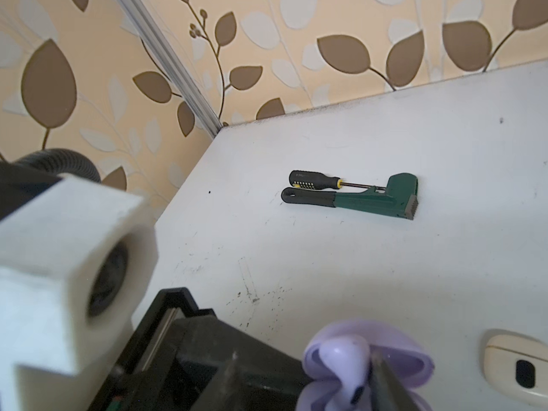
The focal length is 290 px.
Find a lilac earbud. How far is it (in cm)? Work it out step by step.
Location: (343, 351)
Edges: (342, 335), (350, 410)
Size in the image = √((350 - 342)² + (410 - 335)²) = 75 px
True size ≈ 2.5 cm
Distance from the camera = focal length × true size / size in the image = 290 × 2.5 / 75 = 9.7 cm
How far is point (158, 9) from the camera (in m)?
0.654
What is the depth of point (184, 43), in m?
0.695
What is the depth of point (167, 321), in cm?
14.5
